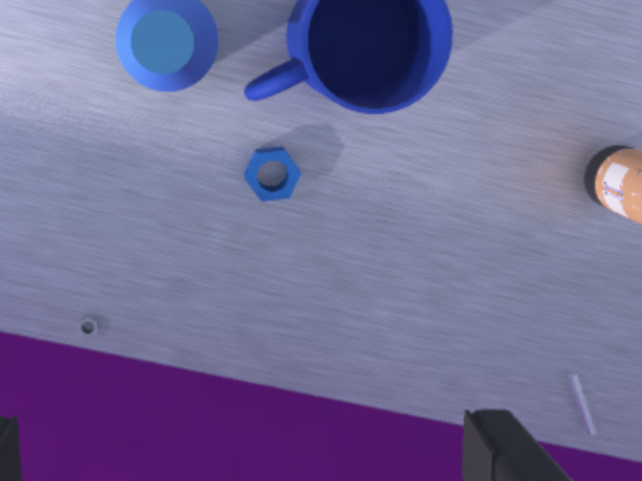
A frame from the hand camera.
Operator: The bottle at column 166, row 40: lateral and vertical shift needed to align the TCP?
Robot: Needs 0.033 metres to the left and 0.075 metres up to point at the bottle at column 166, row 40.
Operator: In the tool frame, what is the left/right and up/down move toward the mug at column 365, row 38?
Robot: Jog 0.083 metres to the right and 0.077 metres up.
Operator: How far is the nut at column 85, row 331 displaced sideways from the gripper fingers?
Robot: For the nut at column 85, row 331: 0.104 metres to the left.
